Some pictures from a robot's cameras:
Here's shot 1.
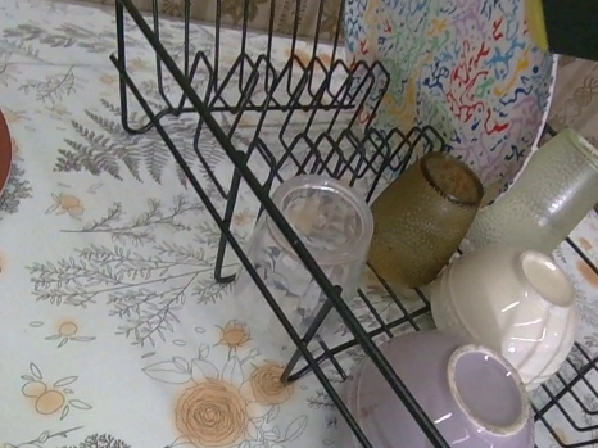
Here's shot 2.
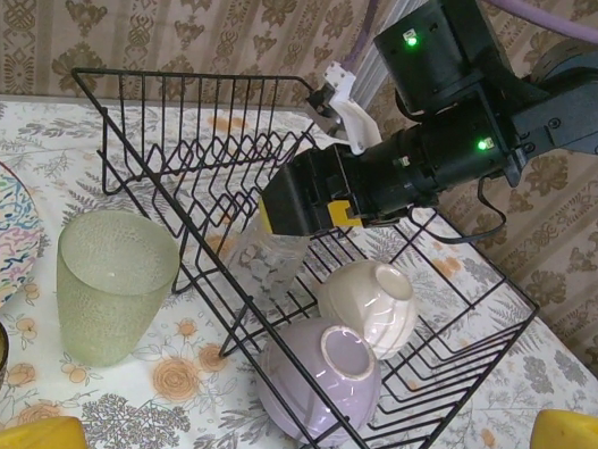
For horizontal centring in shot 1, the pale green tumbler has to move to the left.
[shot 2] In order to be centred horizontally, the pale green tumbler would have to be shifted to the right.
